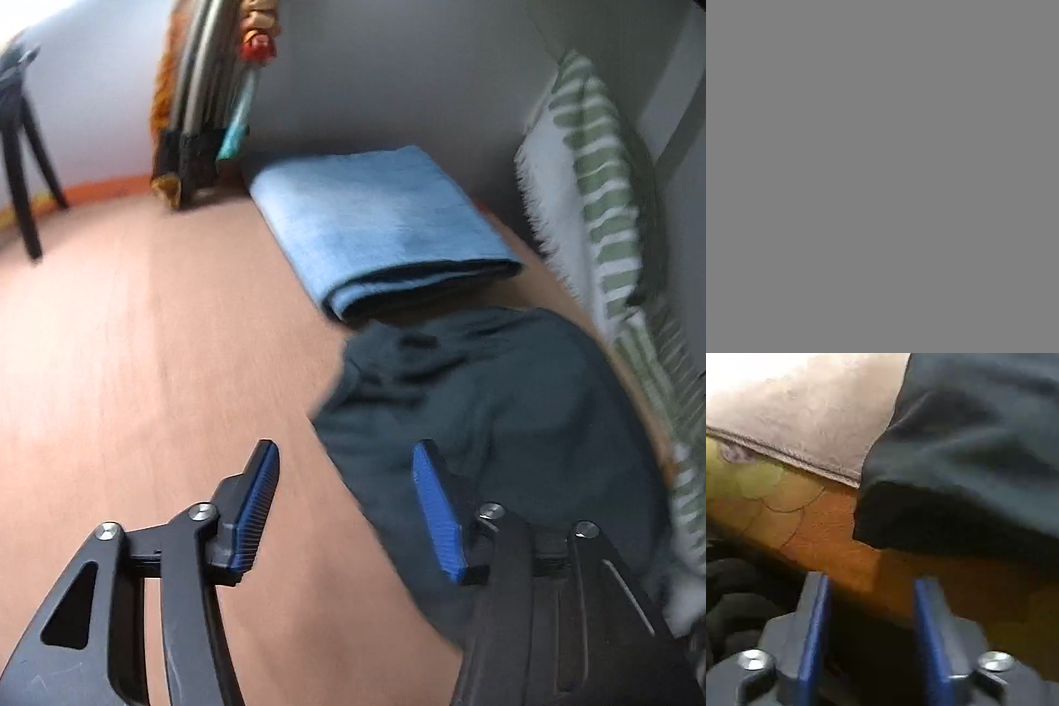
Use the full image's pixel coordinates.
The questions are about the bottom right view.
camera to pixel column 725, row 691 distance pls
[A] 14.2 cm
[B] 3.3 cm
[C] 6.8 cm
C
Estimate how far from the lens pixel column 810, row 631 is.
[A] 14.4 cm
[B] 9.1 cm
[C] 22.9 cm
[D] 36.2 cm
B
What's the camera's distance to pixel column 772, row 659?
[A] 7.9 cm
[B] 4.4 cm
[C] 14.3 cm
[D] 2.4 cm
A
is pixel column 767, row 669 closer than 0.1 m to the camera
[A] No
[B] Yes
B
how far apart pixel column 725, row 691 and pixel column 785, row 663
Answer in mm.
14 mm
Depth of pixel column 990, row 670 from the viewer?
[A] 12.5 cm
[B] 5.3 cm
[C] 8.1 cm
C
